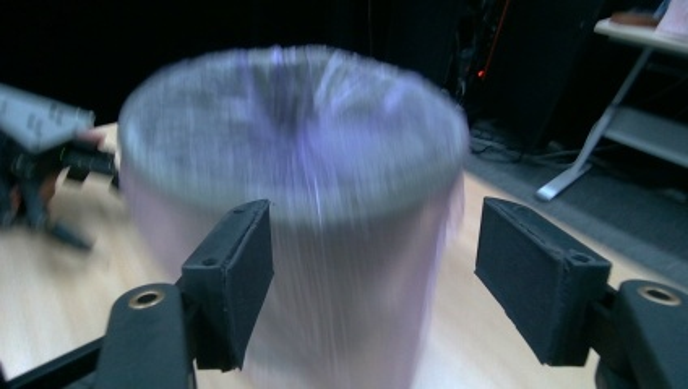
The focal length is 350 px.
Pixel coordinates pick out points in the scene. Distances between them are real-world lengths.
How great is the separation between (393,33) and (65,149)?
1513mm

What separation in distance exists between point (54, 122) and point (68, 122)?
13 millimetres

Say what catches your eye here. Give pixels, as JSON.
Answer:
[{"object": "bin", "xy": [299, 195]}]

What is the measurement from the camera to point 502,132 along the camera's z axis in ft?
6.853

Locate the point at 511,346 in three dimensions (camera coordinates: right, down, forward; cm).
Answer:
(15.7, 14.1, 32.6)

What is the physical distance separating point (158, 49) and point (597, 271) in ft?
4.713

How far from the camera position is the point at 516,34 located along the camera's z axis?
1.699m

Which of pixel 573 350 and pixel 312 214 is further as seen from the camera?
pixel 312 214

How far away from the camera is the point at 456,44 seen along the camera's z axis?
180.3cm

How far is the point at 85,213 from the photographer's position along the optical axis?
0.416 m

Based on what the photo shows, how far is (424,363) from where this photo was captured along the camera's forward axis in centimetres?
30.6

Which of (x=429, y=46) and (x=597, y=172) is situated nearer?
(x=429, y=46)

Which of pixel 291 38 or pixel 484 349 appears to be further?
pixel 291 38

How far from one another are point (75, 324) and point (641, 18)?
66.38 inches

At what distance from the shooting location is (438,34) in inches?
59.25

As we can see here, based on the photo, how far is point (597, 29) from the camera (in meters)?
1.206

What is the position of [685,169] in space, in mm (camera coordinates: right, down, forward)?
(1611, -119, 1651)

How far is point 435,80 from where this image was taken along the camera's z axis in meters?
1.610
